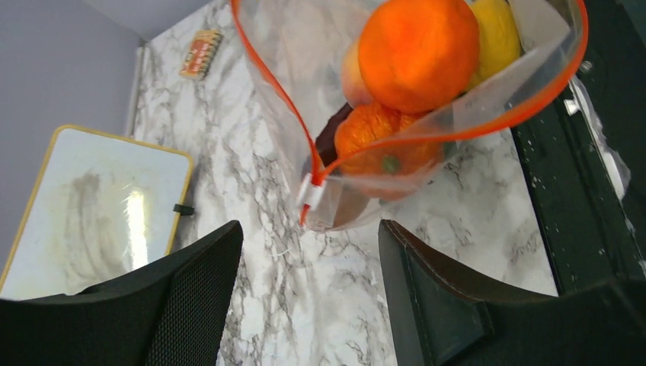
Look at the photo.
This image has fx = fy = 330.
- Relative to my gripper, is the peach on the left or the right? Tell me briefly.
- Easy: right.
- Is the gap between the fingertips and the orange seen at (420, 34) smaller than 0.3 meters?
- yes
- How far must the end effector move forward until its tips are level with the peach? Tell me briefly.
- Close to 0.138 meters.
